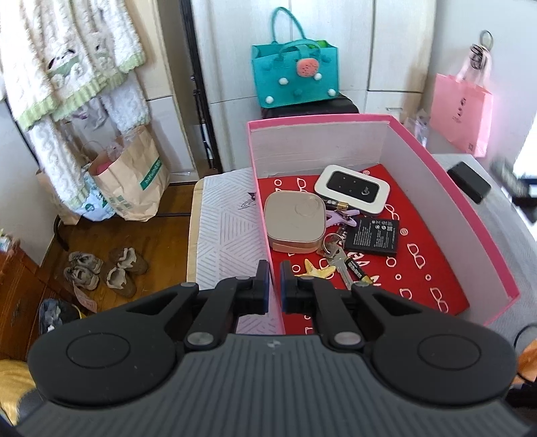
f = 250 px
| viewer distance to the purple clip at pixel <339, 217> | 31cm |
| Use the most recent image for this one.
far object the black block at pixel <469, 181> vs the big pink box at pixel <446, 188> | the black block |
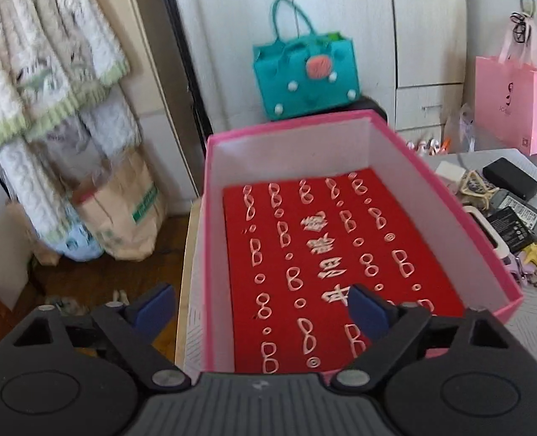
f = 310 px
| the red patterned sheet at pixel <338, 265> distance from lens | 31cm |
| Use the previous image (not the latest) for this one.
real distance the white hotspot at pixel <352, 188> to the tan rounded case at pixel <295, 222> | 10cm |
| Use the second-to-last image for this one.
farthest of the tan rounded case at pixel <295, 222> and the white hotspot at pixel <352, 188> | the white hotspot |
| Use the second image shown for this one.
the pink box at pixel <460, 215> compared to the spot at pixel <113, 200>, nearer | the pink box at pixel <460, 215> |
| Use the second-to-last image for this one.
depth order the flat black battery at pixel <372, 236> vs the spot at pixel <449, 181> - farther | the flat black battery at pixel <372, 236> |
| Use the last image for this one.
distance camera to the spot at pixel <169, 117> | 117cm |
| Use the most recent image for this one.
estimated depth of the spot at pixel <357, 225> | 35cm |
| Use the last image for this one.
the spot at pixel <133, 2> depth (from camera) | 84cm |
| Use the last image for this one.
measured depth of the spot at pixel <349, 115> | 36cm |
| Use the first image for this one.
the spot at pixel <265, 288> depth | 10cm |
